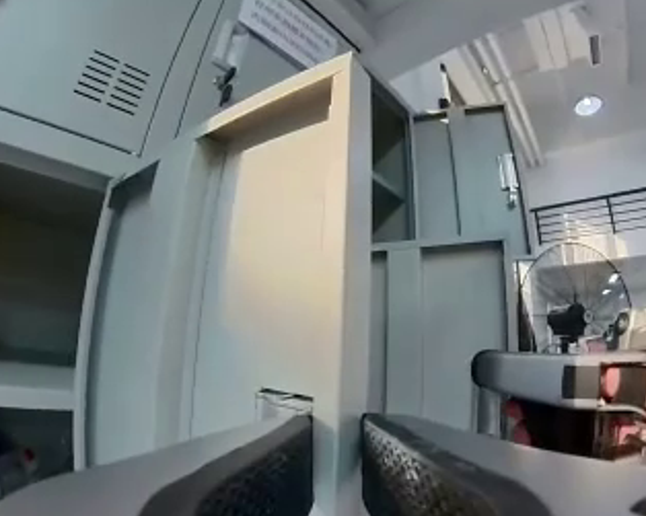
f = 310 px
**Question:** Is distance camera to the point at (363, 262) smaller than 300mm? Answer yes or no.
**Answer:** yes

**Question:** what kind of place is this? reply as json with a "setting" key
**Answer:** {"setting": "indoor room with grey cabinets"}

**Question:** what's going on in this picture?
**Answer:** a gripper with black textured fingertips is closed around the edge of an open grey cabinet door, with more cabinets and a fan in the background.

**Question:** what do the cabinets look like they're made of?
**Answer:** painted metal

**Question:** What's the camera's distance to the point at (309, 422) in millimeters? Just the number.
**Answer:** 104

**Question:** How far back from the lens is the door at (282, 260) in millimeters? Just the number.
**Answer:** 140

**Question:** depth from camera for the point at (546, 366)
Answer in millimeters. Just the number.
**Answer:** 147

